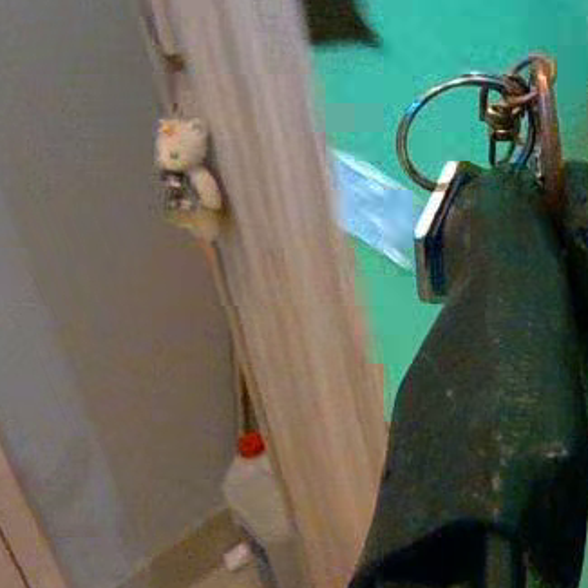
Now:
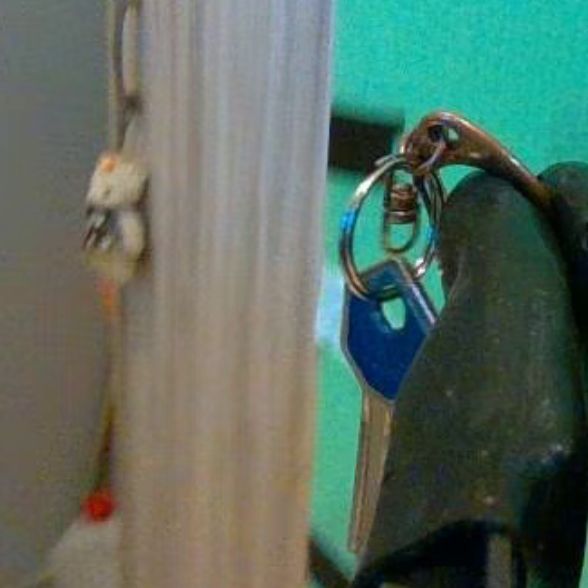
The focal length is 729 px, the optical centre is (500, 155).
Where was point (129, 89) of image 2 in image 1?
[167, 48]
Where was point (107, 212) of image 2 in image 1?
[180, 173]
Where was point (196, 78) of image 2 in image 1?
[224, 25]
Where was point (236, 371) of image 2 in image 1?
[332, 303]
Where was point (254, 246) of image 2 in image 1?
[318, 180]
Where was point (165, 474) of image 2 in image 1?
[296, 406]
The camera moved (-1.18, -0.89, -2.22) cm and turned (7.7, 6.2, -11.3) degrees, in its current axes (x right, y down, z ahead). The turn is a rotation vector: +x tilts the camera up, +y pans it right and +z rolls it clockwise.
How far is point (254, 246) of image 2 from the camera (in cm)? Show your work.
Match in image 1: (318, 180)
Lens distortion: small
Without the rotation = (318, 180) rotated by (-7.7, -6.2, 11.3) degrees = (218, 235)
Disparity in x = 218 - 254 = -36 px
Pixels from centre = 218 - 500 = -282 px
Depth = (focal length · move right - pixels from centre · move ahead) / disparity = (729 · (-1.18) - (-282) · (-2.22)) / (-36) = (-860.22 - 626.04) / (-36) = -1486.26 / (-36) = 41.3 cm
